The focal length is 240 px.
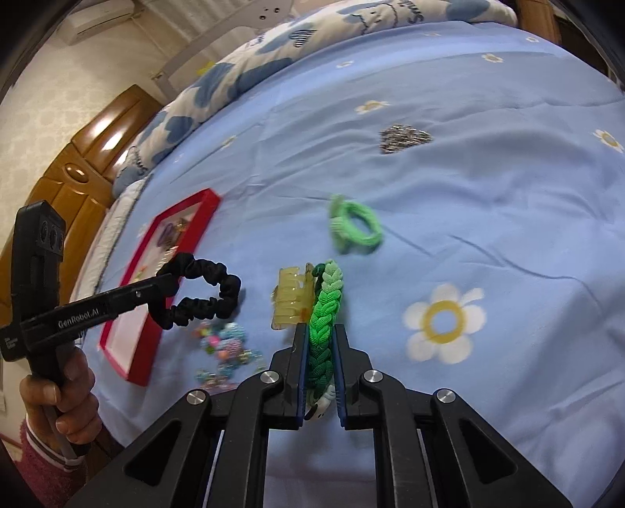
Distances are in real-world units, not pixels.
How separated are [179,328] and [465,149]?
0.335 metres

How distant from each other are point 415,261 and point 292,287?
0.257ft

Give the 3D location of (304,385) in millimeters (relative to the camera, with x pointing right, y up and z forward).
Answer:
(-5, -40, 76)

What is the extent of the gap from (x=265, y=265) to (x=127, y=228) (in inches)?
29.53

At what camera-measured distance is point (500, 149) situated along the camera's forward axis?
0.472 ft

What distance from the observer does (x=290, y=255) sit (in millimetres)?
202

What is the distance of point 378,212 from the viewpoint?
18.0 centimetres

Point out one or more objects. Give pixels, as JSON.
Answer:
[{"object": "green braided hair band", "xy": [326, 308]}, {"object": "green hair tie", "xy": [353, 229]}]

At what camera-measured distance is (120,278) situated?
17.12 inches

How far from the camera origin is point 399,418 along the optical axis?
0.180ft

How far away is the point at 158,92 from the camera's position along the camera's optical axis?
113.7 centimetres

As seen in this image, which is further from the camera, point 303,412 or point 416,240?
point 416,240

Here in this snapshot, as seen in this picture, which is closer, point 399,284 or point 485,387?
point 485,387

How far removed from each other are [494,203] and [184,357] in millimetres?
299

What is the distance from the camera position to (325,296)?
125 millimetres

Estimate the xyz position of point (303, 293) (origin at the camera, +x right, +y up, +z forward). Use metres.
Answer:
(-0.008, -0.015, 0.139)

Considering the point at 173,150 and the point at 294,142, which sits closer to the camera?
the point at 294,142

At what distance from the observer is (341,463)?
96 mm
